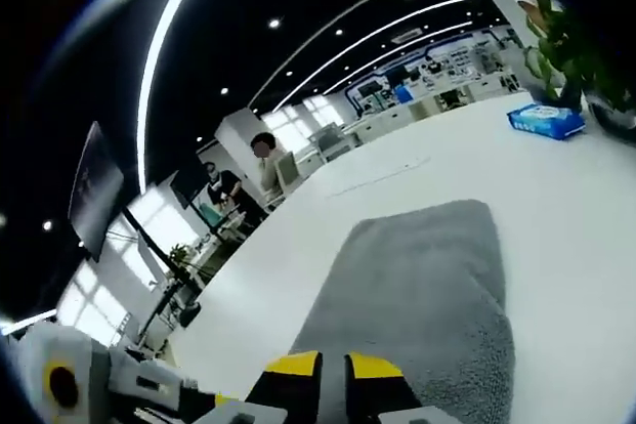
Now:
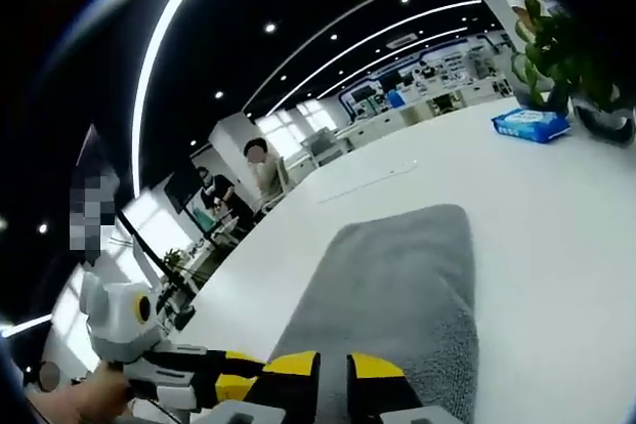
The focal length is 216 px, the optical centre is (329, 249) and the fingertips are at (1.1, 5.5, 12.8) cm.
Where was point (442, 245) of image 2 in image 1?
[469, 240]
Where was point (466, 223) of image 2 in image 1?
[490, 219]
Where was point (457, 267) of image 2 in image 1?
[484, 264]
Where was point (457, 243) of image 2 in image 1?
[484, 238]
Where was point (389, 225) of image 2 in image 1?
[408, 220]
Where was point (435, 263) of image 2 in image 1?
[463, 259]
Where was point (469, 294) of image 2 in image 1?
[501, 295]
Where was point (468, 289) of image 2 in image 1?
[498, 288]
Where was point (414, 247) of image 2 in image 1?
[438, 242]
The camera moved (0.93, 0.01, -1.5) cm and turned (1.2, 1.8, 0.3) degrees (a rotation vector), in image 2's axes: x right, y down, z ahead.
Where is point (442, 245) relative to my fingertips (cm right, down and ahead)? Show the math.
Match in image 1: (469, 240)
Lens distortion: too large to triangulate
Depth by eye ≈ 19.6 cm
Right of the camera ≈ 11.4 cm
Down from the camera ≈ -0.4 cm
From the fingertips = (right, down, depth) - fingertips = (11.4, -0.4, 19.6) - (1.1, 5.5, 12.8) = (10.3, -5.9, 6.8) cm
If I closed now, would that point be between the fingertips? no
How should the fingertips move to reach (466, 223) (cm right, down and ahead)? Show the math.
Match in image 1: (490, 219)
Lens distortion: too large to triangulate
Depth by eye ≈ 20.2 cm
Right of the camera ≈ 15.0 cm
Down from the camera ≈ -2.8 cm
From the fingertips = (right, down, depth) - fingertips = (15.0, -2.8, 20.2) - (1.1, 5.5, 12.8) = (13.9, -8.3, 7.4) cm
If I closed now, would that point be between the fingertips? no
